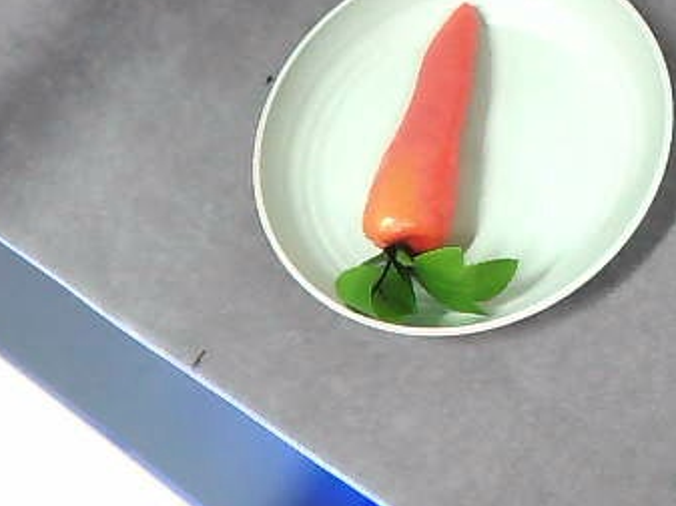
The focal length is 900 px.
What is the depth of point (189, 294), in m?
0.46
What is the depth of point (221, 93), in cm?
49.5
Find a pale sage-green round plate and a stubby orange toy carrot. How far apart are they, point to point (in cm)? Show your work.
Pale sage-green round plate: at (566, 141), depth ≈ 43.0 cm
Stubby orange toy carrot: at (410, 205), depth ≈ 40.4 cm
Gap across the image ≈ 8.2 cm
Depth gap = 43.0 − 40.4 = 2.6 cm
Straight-line distance = √(gap across the image² + depth gap²) = √(8.2² + 2.6²) = 8.6 cm
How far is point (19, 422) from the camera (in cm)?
46.5
